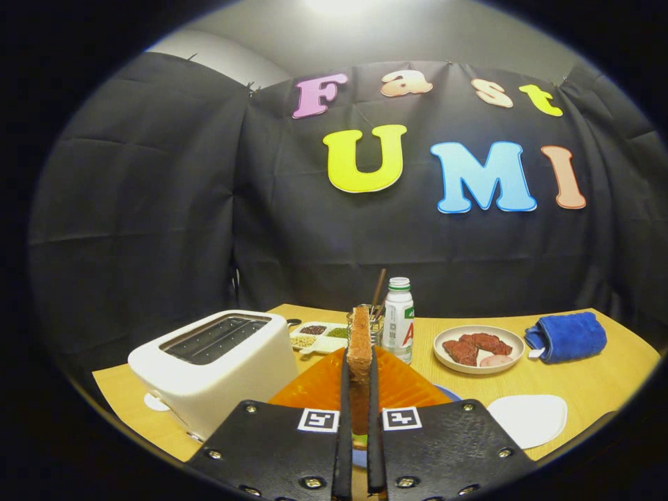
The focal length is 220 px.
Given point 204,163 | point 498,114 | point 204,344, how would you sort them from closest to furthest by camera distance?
point 204,344 → point 498,114 → point 204,163

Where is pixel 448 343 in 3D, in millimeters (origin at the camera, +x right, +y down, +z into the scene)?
(256, 245, 421)

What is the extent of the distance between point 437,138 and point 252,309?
111.4 cm

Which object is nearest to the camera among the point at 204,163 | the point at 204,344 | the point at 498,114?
the point at 204,344

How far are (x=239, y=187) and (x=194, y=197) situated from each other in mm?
230

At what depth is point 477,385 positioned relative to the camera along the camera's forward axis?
262mm

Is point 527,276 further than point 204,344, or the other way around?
point 527,276

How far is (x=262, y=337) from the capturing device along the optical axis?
233 millimetres

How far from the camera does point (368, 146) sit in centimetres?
73.8

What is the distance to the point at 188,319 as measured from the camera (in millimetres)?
710

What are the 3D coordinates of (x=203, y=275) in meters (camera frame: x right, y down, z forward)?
(-0.537, 0.114, 0.797)

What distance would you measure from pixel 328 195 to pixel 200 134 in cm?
66.8

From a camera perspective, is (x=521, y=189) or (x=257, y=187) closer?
(x=521, y=189)

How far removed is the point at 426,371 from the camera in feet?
1.151

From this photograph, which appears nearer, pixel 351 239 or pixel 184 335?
pixel 184 335

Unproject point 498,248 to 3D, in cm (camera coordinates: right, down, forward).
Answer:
(51.9, -1.2, 57.2)

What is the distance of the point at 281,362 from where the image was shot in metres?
0.252

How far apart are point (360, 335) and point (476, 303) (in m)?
0.652

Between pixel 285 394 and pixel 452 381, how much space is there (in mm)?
378

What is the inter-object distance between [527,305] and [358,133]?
955 mm

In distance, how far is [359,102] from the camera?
744mm

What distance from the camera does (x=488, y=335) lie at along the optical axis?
0.404m

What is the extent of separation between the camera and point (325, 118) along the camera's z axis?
798 millimetres
